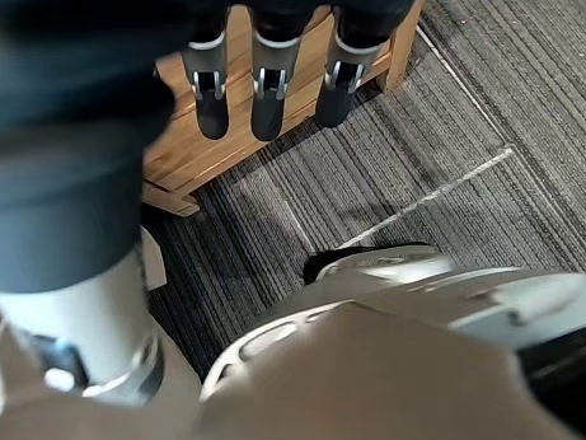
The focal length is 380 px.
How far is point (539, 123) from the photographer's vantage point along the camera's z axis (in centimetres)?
57.4

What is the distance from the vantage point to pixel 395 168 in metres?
0.590

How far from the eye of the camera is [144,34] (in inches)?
1.81

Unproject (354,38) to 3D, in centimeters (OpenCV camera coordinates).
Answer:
(1.8, -5.5, 12.1)

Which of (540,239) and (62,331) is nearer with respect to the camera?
(62,331)

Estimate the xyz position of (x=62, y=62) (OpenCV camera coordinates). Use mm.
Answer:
(-26, -18, 41)

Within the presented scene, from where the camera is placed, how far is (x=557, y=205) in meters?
0.556

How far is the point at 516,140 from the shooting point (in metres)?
0.575

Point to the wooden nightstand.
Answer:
[216, 143]

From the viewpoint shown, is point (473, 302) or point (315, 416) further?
point (473, 302)

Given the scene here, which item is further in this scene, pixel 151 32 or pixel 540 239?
pixel 540 239

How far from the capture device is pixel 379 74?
565 mm

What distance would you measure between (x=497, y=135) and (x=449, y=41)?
15.6 cm

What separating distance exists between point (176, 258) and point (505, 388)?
0.561m

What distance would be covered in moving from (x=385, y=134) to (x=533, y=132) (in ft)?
0.628

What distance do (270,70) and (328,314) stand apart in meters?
0.100

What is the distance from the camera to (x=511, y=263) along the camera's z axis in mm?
552

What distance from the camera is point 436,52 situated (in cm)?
60.2
